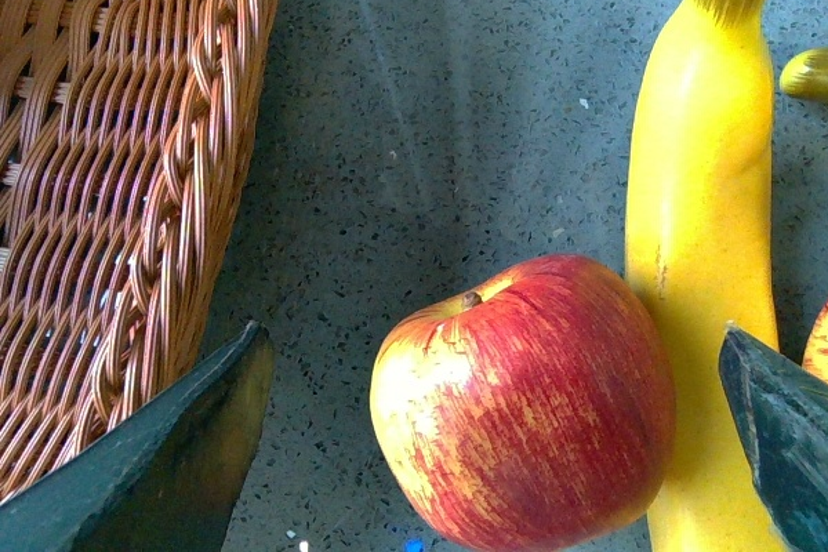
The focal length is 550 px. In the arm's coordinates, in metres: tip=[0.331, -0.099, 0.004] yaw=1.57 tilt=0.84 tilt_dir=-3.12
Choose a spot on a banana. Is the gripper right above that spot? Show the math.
Banana: pixel (700, 162)
Spot straight below the gripper: (484, 351)
Gap right in the picture ≈ 0.059 m
Gap up in the picture ≈ 0.052 m
Picture right, in the arm's axes = (cos(yaw), sin(yaw)) = (cos(1.57), sin(1.57)) = (0.001, 1.000)
Picture up, in the arm's axes = (-sin(yaw), cos(yaw)) = (-1.000, 0.001)
Move = gap right * picture right + gap up * picture up = 0.059 * (0.001, 1.000) + 0.052 * (-1.000, 0.001) = (-0.052, 0.059) m
Goal = tip + move = (0.331, -0.099) + (-0.052, 0.059) = (0.279, -0.040) m
Length of the move = sqrt((-0.052)^2 + 0.059^2) = 0.079 m
Lined up (within 0.02 m)? 0.079 >= 0.02, so no
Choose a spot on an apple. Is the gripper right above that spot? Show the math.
Apple: pixel (522, 392)
Spot straight below the gripper: (484, 351)
Gap right in the picture ≈ 0.008 m
Gap up in the picture ≈ -0.008 m
Picture right, in the arm's axes = (cos(yaw), sin(yaw)) = (cos(1.57), sin(1.57)) = (0.001, 1.000)
Picture up, in the arm's axes = (-sin(yaw), cos(yaw)) = (-1.000, 0.001)
Move = gap right * picture right + gap up * picture up = 0.008 * (0.001, 1.000) + (-0.008) * (-1.000, 0.001) = (0.008, 0.008) m
Goal = tip + move = (0.331, -0.099) + (0.008, 0.008) = (0.339, -0.091) m
Length of the move = sqrt(0.008^2 + 0.008^2) = 0.011 m
Lined up (within 0.02 m)? 0.011 < 0.02, so yes
